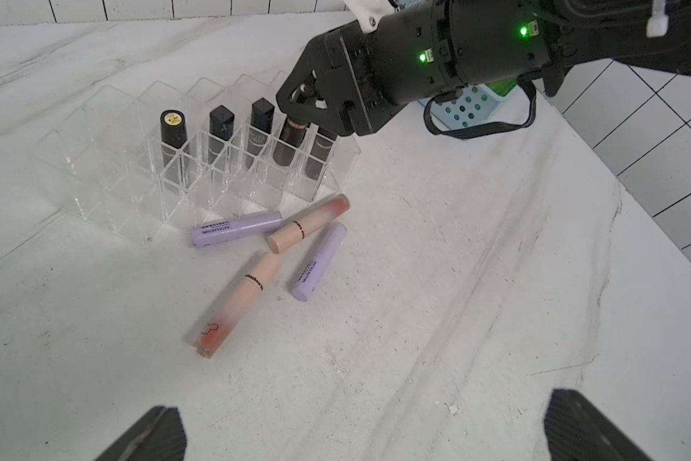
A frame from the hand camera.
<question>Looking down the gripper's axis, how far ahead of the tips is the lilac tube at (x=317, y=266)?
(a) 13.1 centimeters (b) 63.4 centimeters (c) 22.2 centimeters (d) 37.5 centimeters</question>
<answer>c</answer>
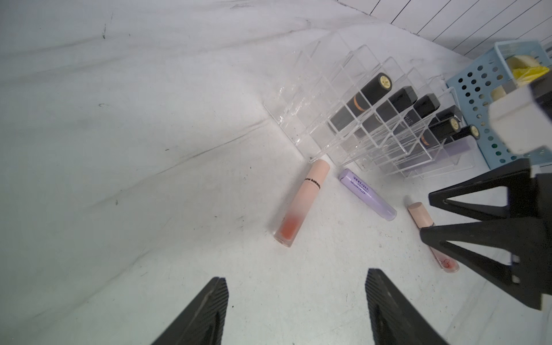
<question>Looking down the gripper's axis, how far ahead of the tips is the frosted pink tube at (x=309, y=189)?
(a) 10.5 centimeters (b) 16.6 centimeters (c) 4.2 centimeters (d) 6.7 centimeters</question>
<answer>a</answer>
